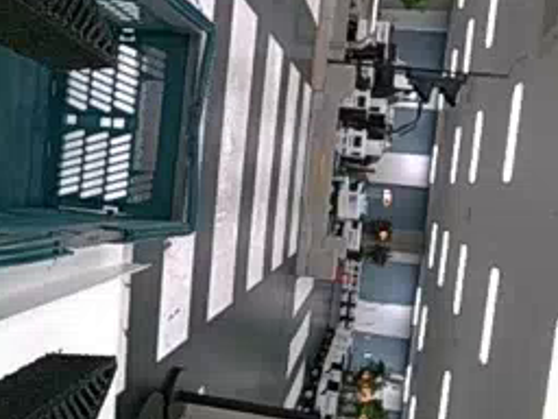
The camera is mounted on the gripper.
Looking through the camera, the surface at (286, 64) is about 470.5 centimeters away.
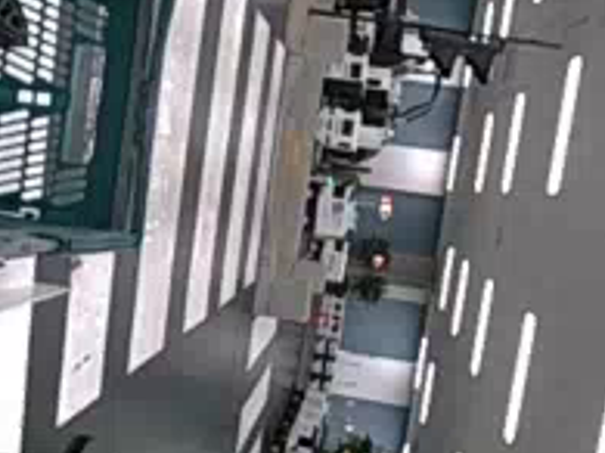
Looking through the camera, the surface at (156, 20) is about 50.2 centimeters away.
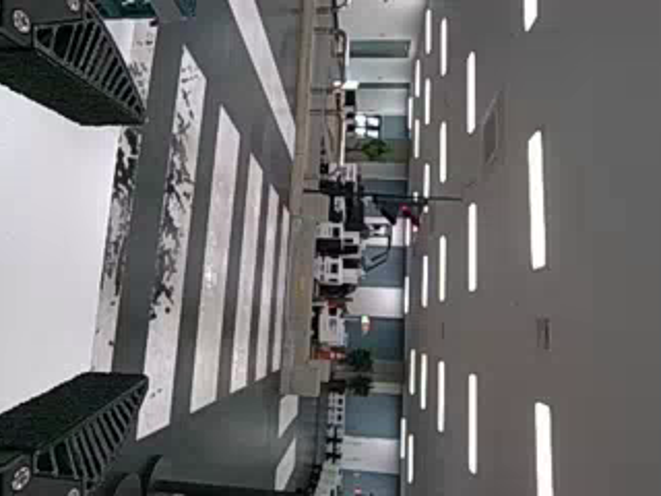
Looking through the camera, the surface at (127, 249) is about 209.7 centimeters away.
